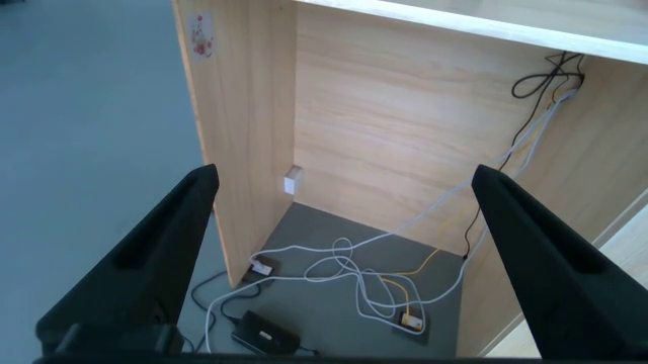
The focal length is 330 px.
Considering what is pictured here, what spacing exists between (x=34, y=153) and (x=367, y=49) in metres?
1.839

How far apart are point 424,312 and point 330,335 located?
34.4 centimetres

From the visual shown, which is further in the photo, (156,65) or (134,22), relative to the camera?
(134,22)

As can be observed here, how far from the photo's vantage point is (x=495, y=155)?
1038mm

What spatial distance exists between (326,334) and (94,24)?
10.282 ft

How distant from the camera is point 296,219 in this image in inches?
55.49

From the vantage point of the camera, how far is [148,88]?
2.166 m

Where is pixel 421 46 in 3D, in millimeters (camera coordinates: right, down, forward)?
(279, -394, 926)

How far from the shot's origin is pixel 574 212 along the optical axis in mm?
672

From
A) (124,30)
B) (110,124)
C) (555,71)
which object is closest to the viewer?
(555,71)

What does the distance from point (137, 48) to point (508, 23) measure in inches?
111.11

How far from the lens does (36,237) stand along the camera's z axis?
54.37 inches

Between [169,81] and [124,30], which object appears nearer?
[169,81]

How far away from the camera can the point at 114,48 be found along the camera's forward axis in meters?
2.511

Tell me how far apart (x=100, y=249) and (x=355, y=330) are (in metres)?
1.071

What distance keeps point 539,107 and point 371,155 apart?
0.523 meters

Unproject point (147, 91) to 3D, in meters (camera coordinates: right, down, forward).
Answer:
(-1.139, -0.618, 2.149)

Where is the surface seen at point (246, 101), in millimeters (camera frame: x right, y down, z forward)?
(-191, -213, 832)

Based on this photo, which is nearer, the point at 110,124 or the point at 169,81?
the point at 110,124

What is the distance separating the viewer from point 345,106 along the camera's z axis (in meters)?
1.112

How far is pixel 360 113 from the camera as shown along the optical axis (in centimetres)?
110.9

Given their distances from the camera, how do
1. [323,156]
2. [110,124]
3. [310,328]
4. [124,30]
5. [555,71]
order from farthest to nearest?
[124,30]
[110,124]
[323,156]
[310,328]
[555,71]

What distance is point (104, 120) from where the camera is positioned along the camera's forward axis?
195.9 cm
